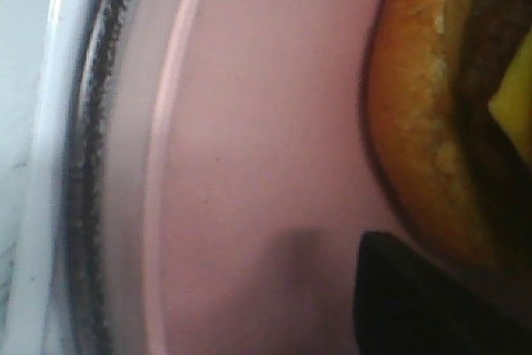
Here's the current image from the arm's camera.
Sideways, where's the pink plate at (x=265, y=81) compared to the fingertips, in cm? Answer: right 2.2 cm
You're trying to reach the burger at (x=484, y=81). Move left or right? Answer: right
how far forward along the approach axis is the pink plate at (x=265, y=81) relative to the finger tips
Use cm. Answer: 4.2 cm
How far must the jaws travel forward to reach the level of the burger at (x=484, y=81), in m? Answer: 0.034 m
